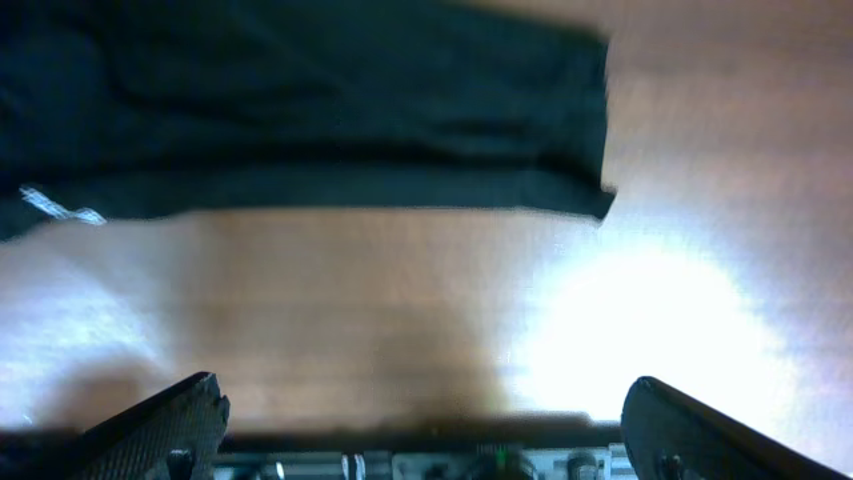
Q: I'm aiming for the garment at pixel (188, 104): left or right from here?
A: left
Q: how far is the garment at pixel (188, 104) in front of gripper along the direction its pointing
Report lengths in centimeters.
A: approximately 27.8cm
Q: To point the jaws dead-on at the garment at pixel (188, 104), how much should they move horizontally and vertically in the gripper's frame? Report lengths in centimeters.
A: left by 18.6cm, up by 2.7cm
